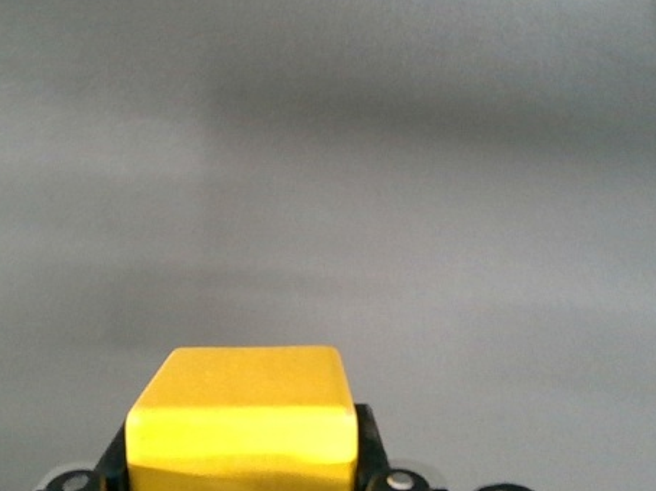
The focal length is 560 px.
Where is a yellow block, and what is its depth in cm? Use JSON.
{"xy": [242, 432], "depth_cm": 11.9}
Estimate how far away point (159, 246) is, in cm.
37.5
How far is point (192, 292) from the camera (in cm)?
38.1
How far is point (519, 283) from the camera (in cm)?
37.1
